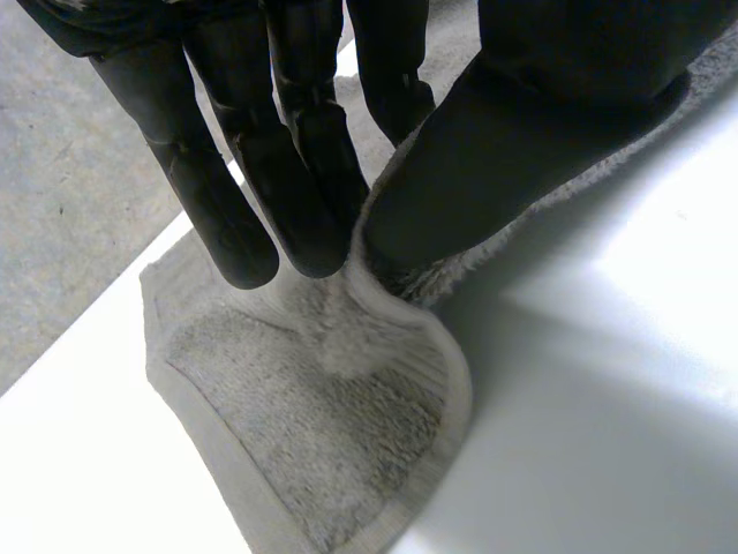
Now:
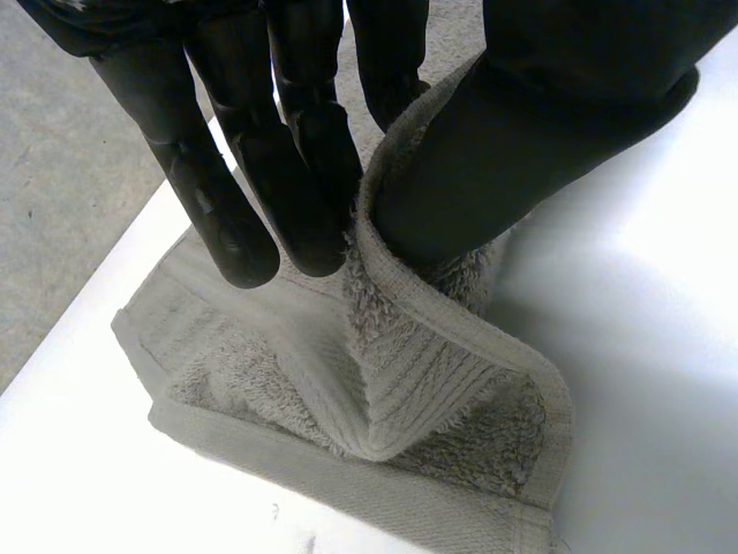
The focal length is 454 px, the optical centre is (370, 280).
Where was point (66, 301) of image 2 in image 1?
[84, 304]
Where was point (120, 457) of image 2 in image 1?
[100, 496]
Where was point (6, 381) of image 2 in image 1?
[10, 380]
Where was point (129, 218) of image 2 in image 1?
[161, 226]
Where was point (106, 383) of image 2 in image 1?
[104, 404]
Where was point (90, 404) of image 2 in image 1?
[83, 425]
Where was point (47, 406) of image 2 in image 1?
[42, 418]
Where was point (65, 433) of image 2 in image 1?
[51, 453]
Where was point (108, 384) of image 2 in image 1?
[106, 406]
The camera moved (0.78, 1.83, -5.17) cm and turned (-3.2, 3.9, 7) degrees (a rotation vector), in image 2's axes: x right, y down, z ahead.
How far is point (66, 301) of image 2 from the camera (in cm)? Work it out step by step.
Same point in image 1: (84, 304)
Lens distortion: small
Without the rotation = (84, 304) rotated by (3.2, -3.9, -7) degrees = (44, 317)
Parallax in x = 44 - 66 = -22 px
Pixels from centre = 44 - 370 = -326 px
Depth = (focal length * move right - pixels from centre * move ahead) / parallax = (454 * 0.78 - (-326) * (-5.17)) / (-22) = (354.12 - 1685.42) / (-22) = -1331.3 / (-22) = 60.5 cm
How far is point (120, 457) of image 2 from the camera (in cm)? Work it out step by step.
Same point in image 1: (100, 496)
Lens distortion: small
Without the rotation = (100, 496) rotated by (3.2, -3.9, -7) degrees = (92, 507)
Parallax in y = 507 - 457 = 50 px
Pixels from centre = 507 - 280 = 227 px
Depth = (focal length * move down - pixels from centre * move ahead) / parallax = (454 * 1.83 - 227 * (-5.17)) / 50 = (830.82 - (-1173.59)) / 50 = 2004.41 / 50 = 40.1 cm
